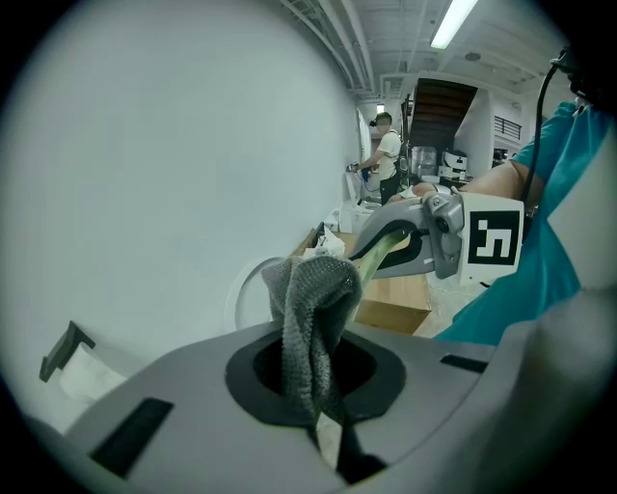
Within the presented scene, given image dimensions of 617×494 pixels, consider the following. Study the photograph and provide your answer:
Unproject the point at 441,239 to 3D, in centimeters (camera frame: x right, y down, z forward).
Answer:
(13.4, -0.6, 11.7)

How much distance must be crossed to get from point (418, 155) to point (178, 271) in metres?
3.894

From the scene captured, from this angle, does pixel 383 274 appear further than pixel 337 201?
No

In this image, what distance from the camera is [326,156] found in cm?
130.2

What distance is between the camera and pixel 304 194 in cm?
101.9

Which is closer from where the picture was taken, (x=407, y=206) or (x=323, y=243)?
(x=407, y=206)

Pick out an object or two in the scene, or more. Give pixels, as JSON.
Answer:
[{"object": "grey knitted cloth", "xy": [310, 318]}]

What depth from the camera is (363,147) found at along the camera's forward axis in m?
3.298

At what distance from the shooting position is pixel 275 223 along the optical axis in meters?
0.785

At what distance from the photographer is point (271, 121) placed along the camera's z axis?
603 mm

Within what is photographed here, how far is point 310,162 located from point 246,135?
63.4 centimetres

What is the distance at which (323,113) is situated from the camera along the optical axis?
1121 mm

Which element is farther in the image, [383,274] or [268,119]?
[268,119]

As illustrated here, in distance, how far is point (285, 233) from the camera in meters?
0.888

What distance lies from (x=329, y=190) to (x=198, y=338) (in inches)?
61.25

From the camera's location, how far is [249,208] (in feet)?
2.001

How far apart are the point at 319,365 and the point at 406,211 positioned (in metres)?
0.160

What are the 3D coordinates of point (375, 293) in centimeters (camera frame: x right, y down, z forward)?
(28.5, 20.6, 57.0)
